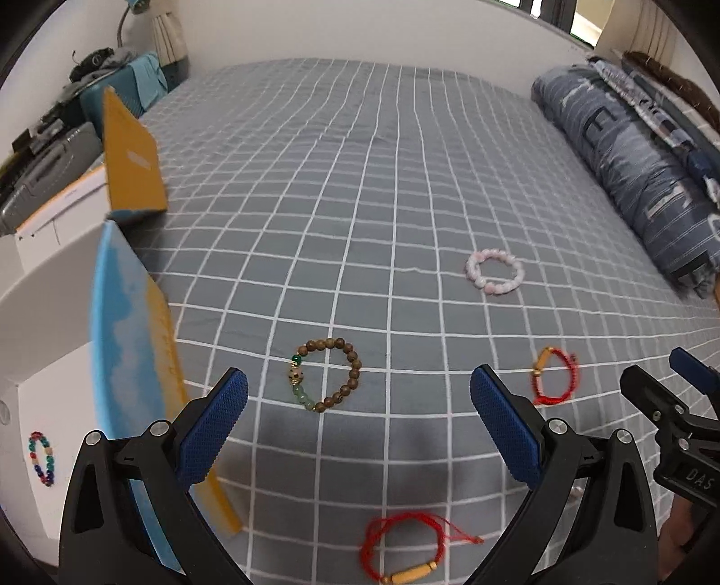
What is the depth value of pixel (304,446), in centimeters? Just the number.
18.1

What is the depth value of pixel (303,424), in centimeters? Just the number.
19.0

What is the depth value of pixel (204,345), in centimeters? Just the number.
21.7

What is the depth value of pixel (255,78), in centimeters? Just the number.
65.9

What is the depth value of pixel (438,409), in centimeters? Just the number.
20.1

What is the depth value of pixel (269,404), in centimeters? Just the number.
19.6

